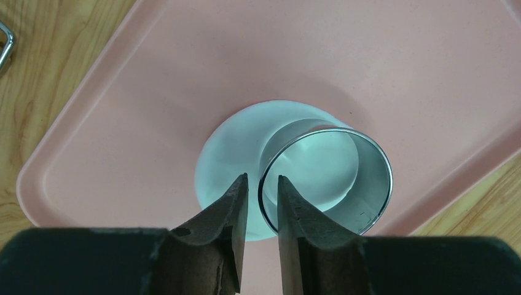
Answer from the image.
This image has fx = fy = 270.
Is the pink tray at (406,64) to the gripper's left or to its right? right
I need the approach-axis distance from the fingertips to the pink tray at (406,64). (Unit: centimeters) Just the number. 5.9
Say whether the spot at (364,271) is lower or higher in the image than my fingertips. lower
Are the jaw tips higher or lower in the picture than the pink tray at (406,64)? lower
